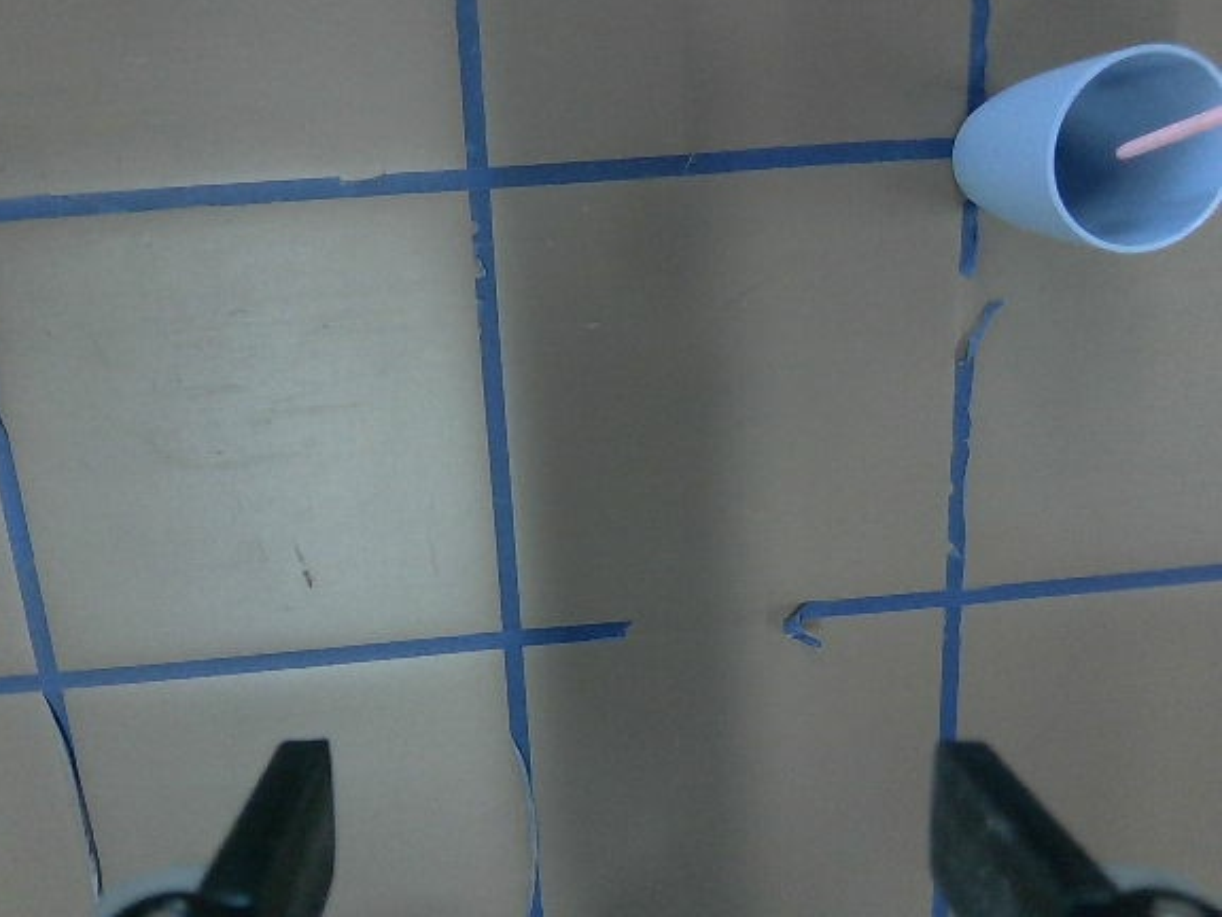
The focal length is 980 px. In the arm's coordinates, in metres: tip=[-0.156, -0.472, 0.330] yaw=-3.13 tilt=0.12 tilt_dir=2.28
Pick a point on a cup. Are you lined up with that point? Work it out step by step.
Cup: at (1036, 162)
Where the gripper would land: (526, 391)
Gap right in the image: about 0.198 m
Gap up in the image: about 0.103 m
Image right, in the arm's axes = (cos(yaw), sin(yaw)) = (cos(-3.13), sin(-3.13)) = (-1.000, -0.012)
Image up, in the arm's axes = (-sin(yaw), cos(yaw)) = (0.012, -1.000)
Move = gap right * image right + gap up * image up = 0.198 * (-1.000, -0.012) + 0.103 * (0.012, -1.000) = (-0.197, -0.105) m
New position = tip + move = (-0.156, -0.472) + (-0.197, -0.105) = (-0.353, -0.577) m
Length of the move = sqrt((-0.197)^2 + (-0.105)^2) = 0.223 m
Lined up (within 0.02 m)? 0.223 >= 0.02, so no
